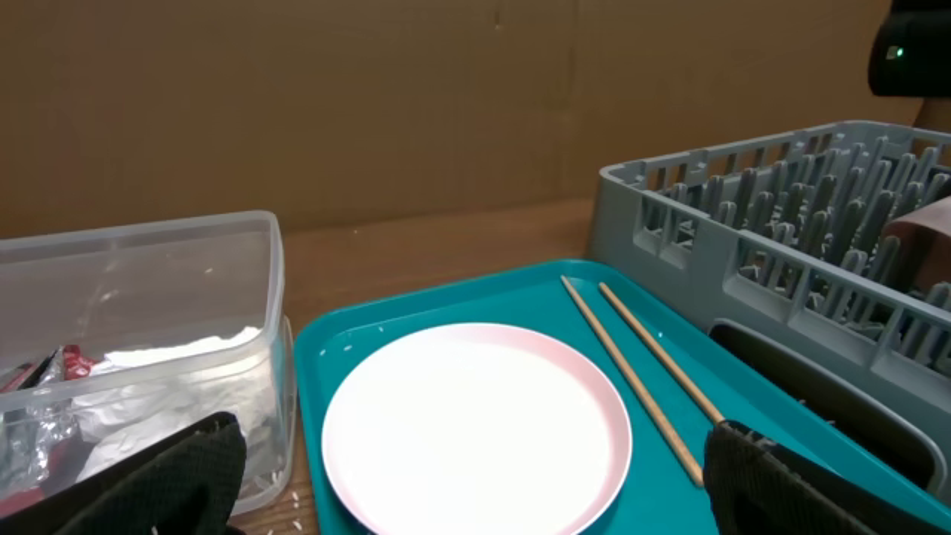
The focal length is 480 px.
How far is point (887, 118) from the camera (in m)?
0.79
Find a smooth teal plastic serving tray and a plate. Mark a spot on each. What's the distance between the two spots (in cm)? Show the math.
Smooth teal plastic serving tray: pixel (520, 297), depth ≈ 45.1 cm
Plate: pixel (477, 440), depth ≈ 30.2 cm
Difference in the image plane ≈ 9.0 cm
Depth difference = 45.1 − 30.2 = 14.9 cm
Total distance = √(difference in the image plane² + depth difference²) = √(9.0² + 14.9²) = 17.4 cm
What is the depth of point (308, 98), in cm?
52.2
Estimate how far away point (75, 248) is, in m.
0.33
